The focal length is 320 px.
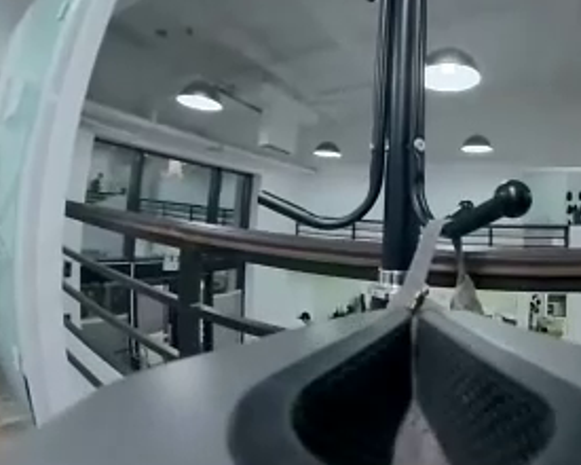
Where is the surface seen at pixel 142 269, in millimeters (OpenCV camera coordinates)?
(-2264, 604, 5155)

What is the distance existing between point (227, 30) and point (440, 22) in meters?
2.623

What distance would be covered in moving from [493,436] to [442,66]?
2.418 m

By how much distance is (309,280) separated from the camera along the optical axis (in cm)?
738.3

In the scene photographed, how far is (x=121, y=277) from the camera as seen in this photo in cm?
123.7

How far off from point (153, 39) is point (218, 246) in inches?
165.55

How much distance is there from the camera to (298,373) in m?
0.081

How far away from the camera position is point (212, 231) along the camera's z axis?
0.913m

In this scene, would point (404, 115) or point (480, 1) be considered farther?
point (480, 1)

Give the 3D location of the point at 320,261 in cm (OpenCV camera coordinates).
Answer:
(6.2, 6.3, 71.4)

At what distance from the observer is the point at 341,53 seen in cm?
369.6

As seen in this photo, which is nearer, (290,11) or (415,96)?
(415,96)

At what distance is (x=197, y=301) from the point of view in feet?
3.258

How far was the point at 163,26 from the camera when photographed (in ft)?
11.939

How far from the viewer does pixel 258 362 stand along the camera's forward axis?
0.282ft

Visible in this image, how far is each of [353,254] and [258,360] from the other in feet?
1.960

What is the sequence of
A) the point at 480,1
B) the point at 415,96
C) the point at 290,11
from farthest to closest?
the point at 290,11 → the point at 480,1 → the point at 415,96

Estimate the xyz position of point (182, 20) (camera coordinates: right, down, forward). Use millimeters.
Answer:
(-1499, -2473, 3534)

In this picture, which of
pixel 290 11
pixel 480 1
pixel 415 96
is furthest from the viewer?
pixel 290 11

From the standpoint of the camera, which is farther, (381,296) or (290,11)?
(290,11)

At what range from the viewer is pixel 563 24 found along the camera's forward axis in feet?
6.711

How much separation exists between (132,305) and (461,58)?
5.353 m

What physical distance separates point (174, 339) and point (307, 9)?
5.229 m
